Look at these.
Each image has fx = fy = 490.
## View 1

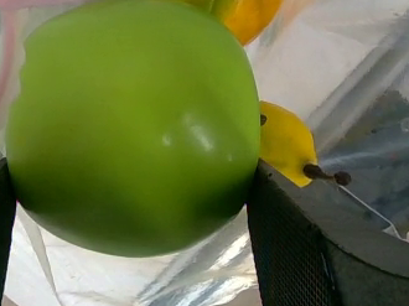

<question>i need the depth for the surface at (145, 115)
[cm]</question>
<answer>Approx. 11.3 cm.</answer>
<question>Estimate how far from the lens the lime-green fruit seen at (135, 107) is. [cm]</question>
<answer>Approx. 11.2 cm.</answer>
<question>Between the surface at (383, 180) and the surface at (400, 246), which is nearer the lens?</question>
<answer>The surface at (400, 246).</answer>
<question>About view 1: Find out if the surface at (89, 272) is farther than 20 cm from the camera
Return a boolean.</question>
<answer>True</answer>
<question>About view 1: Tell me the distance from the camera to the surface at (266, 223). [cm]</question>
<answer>Approx. 12.8 cm.</answer>
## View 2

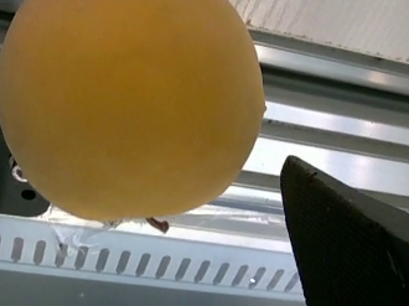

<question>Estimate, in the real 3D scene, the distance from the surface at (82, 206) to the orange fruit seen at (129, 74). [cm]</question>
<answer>Approx. 3.9 cm.</answer>
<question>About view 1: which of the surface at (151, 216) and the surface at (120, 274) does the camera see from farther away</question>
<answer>The surface at (120, 274).</answer>
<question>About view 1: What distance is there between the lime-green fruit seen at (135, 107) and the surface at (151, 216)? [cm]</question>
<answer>Approx. 2.8 cm.</answer>
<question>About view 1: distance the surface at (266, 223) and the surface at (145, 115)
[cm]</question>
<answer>Approx. 4.2 cm.</answer>
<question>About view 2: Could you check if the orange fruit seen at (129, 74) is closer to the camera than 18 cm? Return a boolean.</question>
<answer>True</answer>
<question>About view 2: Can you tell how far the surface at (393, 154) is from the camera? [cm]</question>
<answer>Approx. 23.9 cm.</answer>
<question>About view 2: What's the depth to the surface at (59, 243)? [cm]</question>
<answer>Approx. 23.6 cm.</answer>
